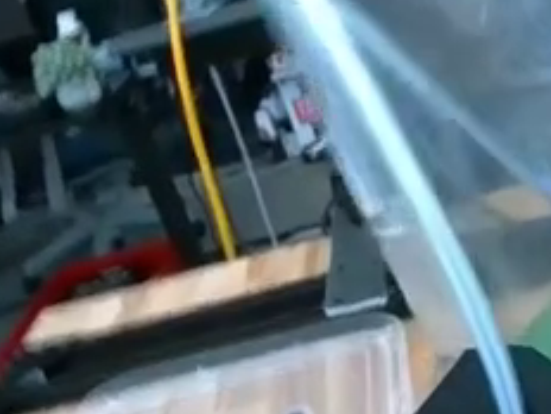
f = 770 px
1. What depth does the camera see the surface at (13,384) at? (in m)
0.681m
2. Which is at less depth: the surface at (53,103) or the surface at (134,379)?
the surface at (134,379)
3. What's nearer the camera in this picture, the surface at (212,358) or the surface at (492,360)?
the surface at (492,360)
4. What distance separates the surface at (81,343) from the camera? (in m)
0.706m
5. the depth at the surface at (22,215)? (in m)
3.110m
6. I'm wondering how far the surface at (13,384) is from the surface at (53,103). (in m)
1.381m
7. What distance is there between the surface at (492,360) and the surface at (22,215)? (in m)
3.168m
